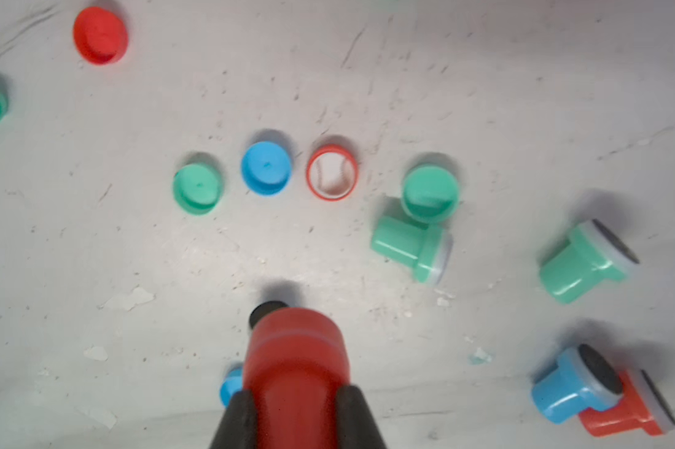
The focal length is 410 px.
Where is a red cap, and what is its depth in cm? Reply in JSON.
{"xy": [101, 32], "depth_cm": 21.4}
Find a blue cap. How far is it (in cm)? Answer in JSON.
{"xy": [265, 160], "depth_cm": 21.4}
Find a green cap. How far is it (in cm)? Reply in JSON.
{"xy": [596, 257], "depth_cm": 18.0}
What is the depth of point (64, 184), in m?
0.241
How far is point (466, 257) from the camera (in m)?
0.210
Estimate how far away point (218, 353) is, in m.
0.251
